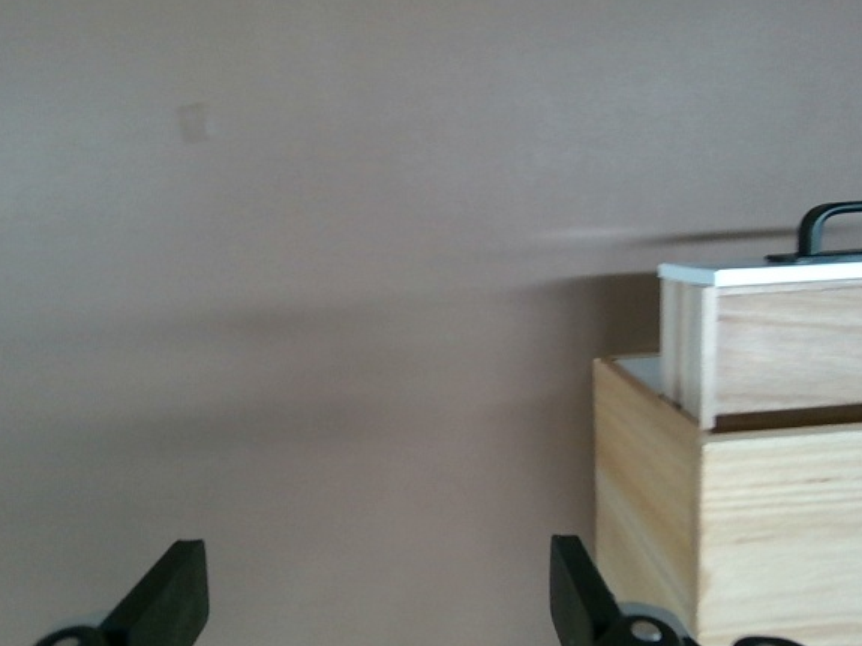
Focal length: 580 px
Would moving the gripper 10 inches in its pointing direction leave it still before the box located at column 748, row 528?

no

How far apart sideways are the gripper tips and the box located at column 748, row 528, and in what direction (inches)?

8.0 to the right

